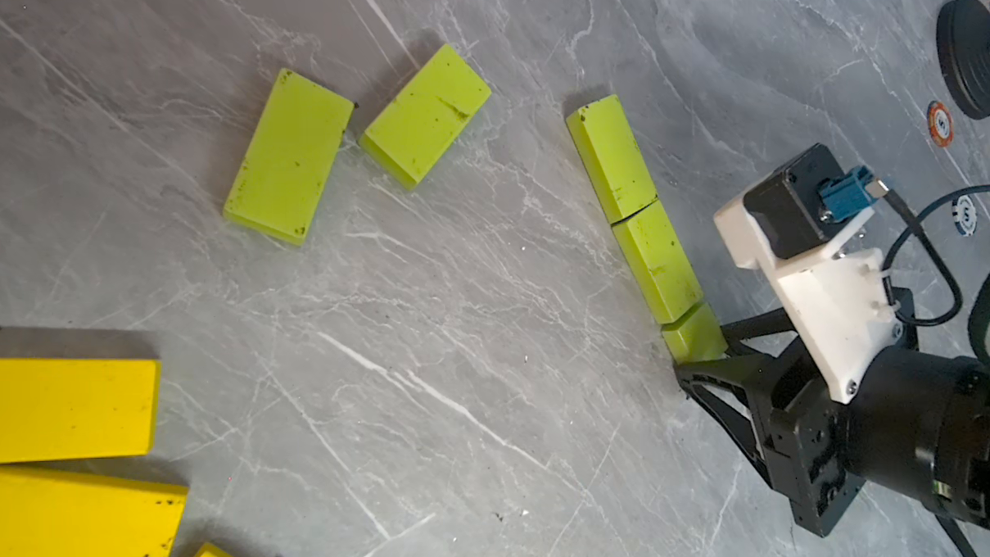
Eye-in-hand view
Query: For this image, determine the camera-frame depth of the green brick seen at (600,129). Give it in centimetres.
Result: 29.7 centimetres.
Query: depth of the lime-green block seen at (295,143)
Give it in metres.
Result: 0.219 metres.
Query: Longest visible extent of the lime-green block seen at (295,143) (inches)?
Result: 2.4 inches.
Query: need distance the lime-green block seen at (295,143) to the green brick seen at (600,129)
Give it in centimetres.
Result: 15.0 centimetres.
